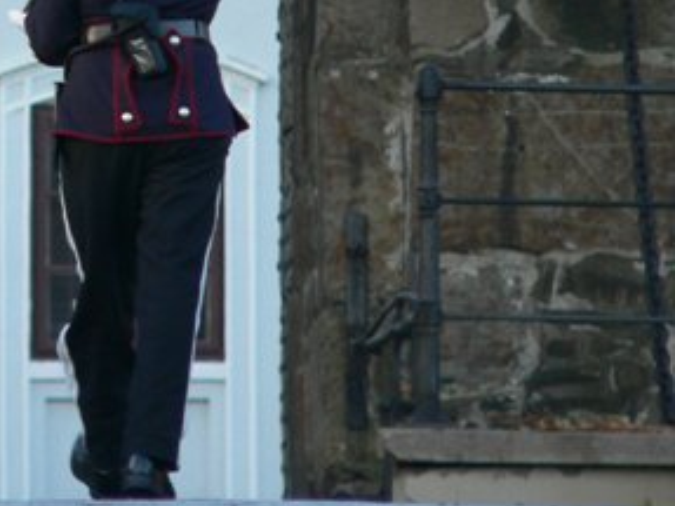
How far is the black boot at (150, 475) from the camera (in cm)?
4135.0
